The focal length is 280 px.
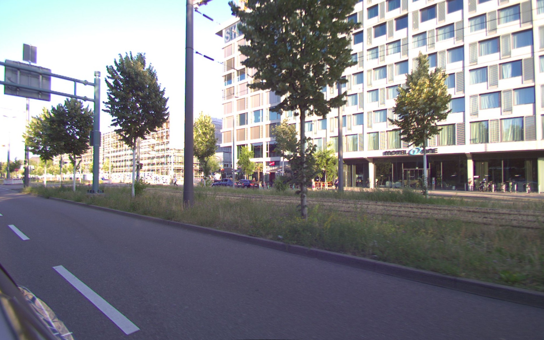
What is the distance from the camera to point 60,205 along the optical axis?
14.5 m

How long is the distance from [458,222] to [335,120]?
119ft

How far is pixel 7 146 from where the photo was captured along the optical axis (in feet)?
170

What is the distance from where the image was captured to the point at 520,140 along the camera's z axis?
2813cm

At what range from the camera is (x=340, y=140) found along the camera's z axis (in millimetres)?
41220

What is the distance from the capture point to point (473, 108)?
100 ft

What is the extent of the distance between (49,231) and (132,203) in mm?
3447

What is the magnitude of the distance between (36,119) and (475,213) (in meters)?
33.8

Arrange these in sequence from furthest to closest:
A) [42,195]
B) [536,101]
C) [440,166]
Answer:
[440,166] → [536,101] → [42,195]

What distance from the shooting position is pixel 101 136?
17.4 m

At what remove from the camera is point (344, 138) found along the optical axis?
40.6 meters

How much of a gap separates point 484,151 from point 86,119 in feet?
122

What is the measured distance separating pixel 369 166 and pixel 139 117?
33630mm

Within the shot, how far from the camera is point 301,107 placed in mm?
6700

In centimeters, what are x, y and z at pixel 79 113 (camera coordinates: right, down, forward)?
(-1327, -380, 1990)

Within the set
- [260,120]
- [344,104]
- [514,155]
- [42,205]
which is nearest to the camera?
[344,104]

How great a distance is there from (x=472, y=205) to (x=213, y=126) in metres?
22.5

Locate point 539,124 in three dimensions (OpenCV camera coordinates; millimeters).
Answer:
(25903, -4141, 26983)

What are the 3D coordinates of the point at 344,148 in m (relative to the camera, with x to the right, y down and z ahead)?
(11.07, -2.94, 40.76)

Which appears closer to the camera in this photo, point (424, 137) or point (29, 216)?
point (29, 216)

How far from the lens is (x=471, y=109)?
101 ft

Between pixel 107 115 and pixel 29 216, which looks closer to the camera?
pixel 29 216
